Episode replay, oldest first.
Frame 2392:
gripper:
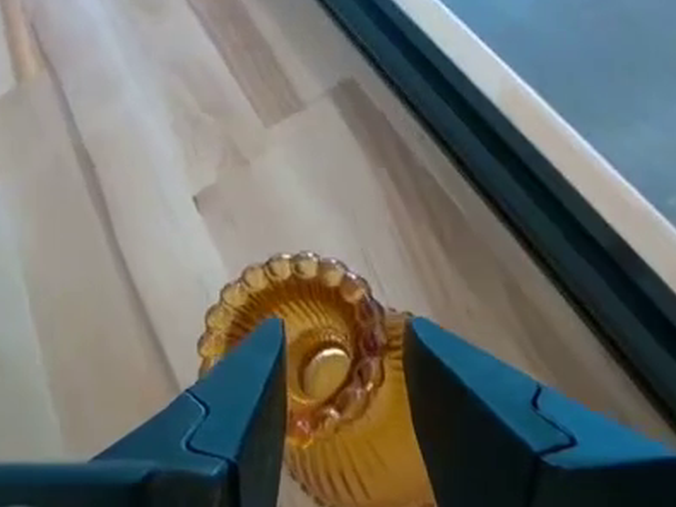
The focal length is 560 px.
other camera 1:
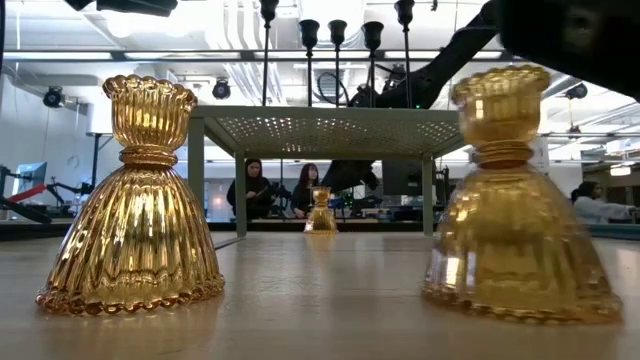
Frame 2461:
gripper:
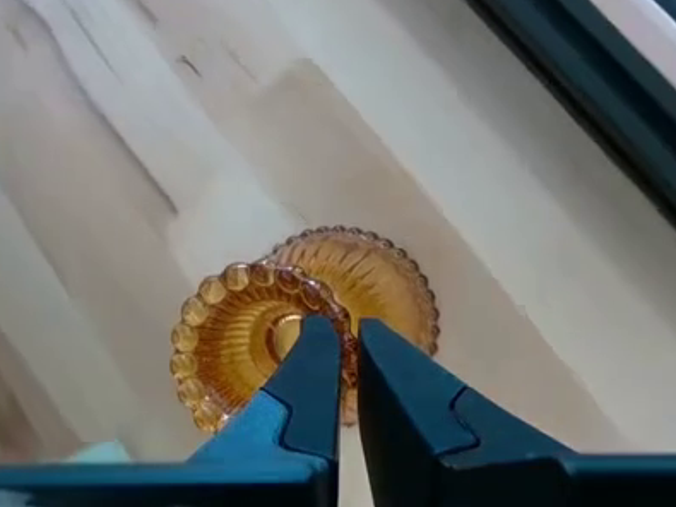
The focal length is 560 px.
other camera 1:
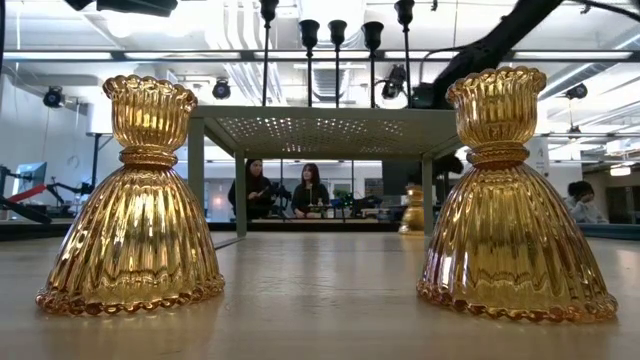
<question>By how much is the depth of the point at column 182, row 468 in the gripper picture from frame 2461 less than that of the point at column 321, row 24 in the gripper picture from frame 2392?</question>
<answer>231 millimeters</answer>
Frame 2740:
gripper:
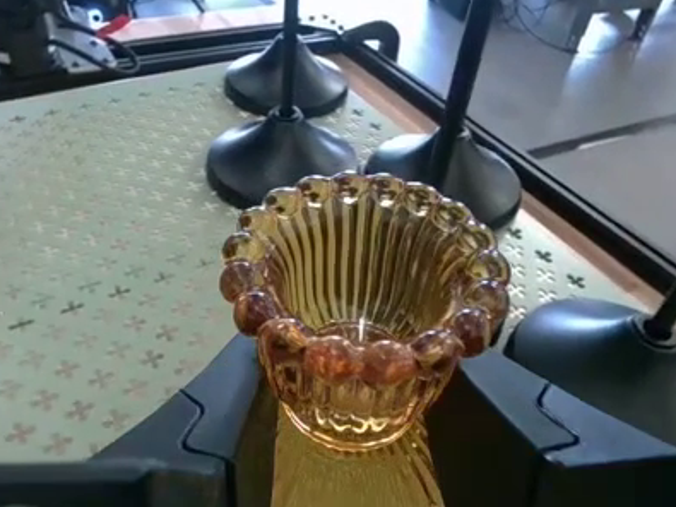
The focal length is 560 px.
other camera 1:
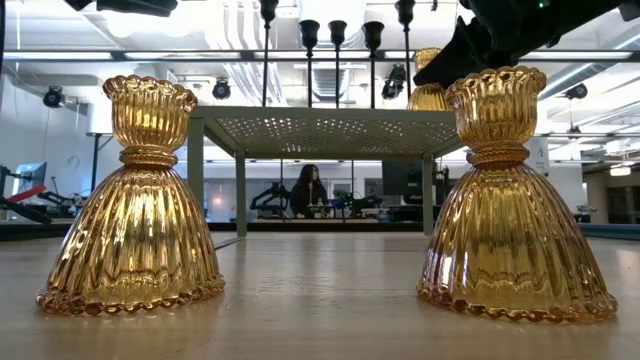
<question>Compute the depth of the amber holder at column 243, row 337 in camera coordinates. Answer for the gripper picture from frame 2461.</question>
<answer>around 118 millimeters</answer>
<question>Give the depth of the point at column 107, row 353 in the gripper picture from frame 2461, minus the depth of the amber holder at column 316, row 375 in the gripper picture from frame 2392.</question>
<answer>83 millimeters</answer>
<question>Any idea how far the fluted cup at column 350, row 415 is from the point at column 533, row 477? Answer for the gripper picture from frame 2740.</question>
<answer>around 26 millimeters</answer>
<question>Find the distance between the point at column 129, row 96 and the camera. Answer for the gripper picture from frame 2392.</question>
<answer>around 282 millimeters</answer>
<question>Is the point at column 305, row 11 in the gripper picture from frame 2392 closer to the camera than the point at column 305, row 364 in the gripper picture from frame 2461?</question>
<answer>no</answer>
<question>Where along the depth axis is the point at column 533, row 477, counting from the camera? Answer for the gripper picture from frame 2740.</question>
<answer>around 66 millimeters</answer>
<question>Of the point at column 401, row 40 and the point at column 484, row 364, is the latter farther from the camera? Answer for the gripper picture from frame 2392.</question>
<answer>no</answer>
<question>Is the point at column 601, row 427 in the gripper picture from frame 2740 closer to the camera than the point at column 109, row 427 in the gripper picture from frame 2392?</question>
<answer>yes</answer>
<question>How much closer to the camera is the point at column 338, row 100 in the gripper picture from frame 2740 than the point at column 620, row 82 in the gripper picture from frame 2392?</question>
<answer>921 millimeters</answer>
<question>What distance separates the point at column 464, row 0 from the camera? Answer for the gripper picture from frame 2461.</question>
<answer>around 186 millimeters</answer>
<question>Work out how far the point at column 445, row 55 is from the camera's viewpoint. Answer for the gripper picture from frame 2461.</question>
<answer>around 187 millimeters</answer>
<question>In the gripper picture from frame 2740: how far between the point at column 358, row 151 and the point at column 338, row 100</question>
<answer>around 42 millimeters</answer>
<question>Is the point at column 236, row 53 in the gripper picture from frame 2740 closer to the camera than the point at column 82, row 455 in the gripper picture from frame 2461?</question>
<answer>no</answer>
